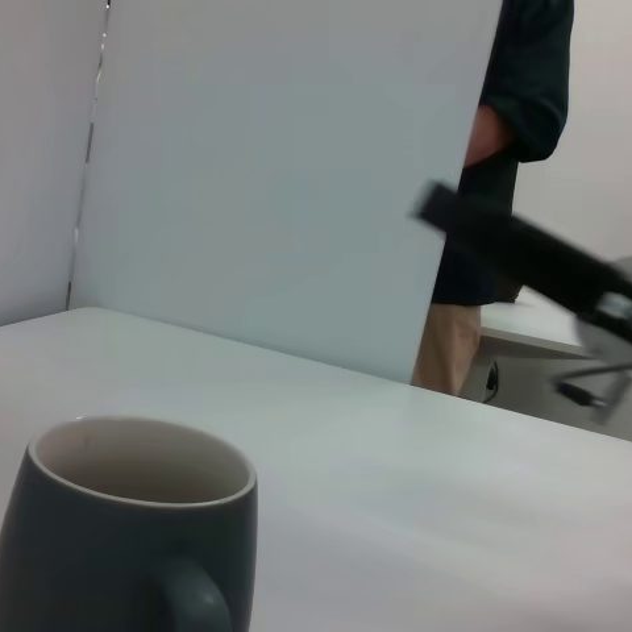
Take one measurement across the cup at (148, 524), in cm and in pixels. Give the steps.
True size ≈ 8.1 cm
Edges: (3, 524), (256, 524)
Size in the image = 256 - 3 = 253 px
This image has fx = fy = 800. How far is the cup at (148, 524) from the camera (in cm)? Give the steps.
Distance from the camera = focal length · true size / size in the image = 800 · 8.1 / 253 = 25.6 cm
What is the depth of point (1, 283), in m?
0.764
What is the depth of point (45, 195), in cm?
80.0
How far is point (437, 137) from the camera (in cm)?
77.0
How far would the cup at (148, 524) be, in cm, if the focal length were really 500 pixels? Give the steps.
Distance from the camera = focal length · true size / size in the image = 500 · 8.1 / 253 = 16.0 cm
